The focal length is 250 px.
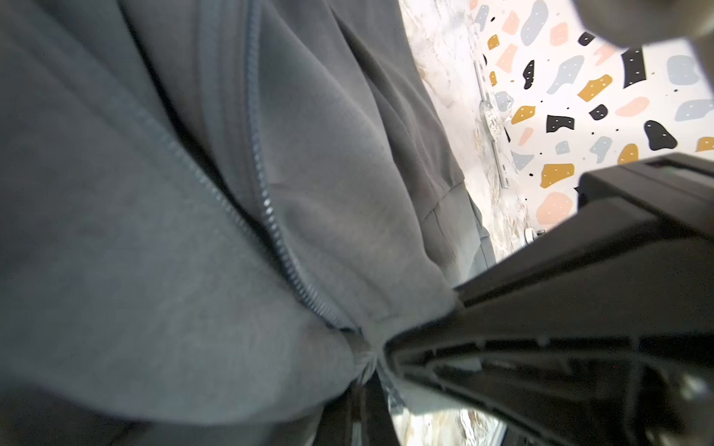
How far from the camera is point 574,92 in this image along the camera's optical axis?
456mm

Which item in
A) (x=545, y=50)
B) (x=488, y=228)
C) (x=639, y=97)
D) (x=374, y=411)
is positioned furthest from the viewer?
(x=545, y=50)

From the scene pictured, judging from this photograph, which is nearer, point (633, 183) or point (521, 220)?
point (633, 183)

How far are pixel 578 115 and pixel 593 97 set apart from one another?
28 mm

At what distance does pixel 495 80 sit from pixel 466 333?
60.0cm

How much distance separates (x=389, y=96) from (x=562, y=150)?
0.461 metres

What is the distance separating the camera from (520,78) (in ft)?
1.646

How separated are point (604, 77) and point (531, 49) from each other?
4.94 inches

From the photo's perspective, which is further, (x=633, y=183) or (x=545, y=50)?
(x=545, y=50)

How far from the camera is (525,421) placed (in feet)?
0.230

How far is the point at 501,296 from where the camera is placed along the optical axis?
0.073 m

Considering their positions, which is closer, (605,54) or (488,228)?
(488,228)

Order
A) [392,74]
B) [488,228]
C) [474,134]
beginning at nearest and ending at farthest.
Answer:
1. [392,74]
2. [488,228]
3. [474,134]

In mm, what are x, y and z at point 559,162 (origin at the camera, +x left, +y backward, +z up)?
(-374, -475, 103)

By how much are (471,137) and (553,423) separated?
1.074 ft

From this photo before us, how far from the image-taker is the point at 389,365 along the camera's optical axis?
83 mm

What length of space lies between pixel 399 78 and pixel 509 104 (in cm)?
43.3

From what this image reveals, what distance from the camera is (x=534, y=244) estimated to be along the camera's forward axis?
0.253 feet

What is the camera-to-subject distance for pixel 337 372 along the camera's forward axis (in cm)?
7.6

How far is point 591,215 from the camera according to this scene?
2.73 inches

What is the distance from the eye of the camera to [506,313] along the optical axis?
64mm

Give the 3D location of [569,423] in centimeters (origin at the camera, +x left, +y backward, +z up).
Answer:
(-5.9, -6.8, -5.2)

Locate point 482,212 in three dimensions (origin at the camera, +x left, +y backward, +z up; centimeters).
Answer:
(-15.2, -30.7, 1.1)
